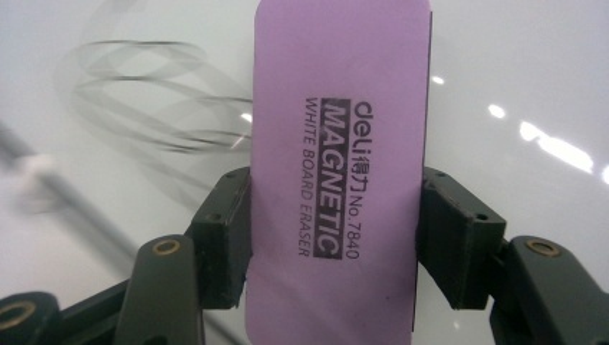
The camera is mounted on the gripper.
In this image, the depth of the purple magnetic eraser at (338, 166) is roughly 0.084 meters.
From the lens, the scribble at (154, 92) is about 0.140 meters away.
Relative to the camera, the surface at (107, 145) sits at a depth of 0.147 meters.
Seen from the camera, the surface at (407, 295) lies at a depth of 0.088 meters.
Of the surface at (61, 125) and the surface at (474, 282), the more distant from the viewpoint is the surface at (61, 125).
